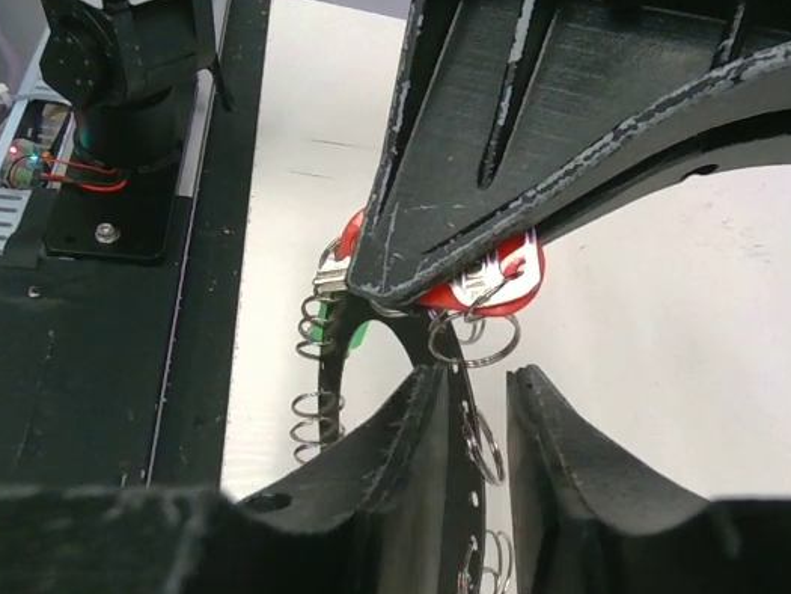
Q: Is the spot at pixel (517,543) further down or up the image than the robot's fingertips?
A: down
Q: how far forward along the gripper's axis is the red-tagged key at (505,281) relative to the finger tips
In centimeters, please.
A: 1.3 centimeters
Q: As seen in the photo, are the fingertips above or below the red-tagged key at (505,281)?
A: below
